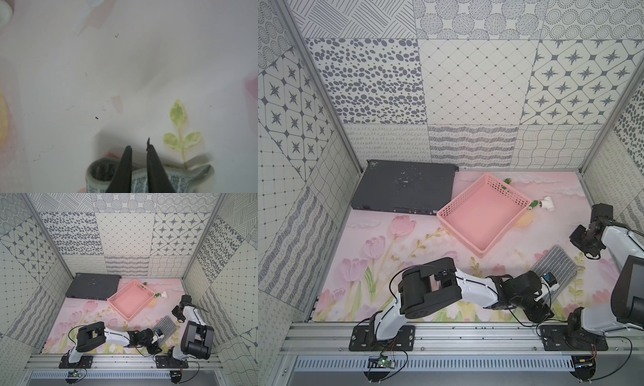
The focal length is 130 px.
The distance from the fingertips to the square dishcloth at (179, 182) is 8.0 cm.
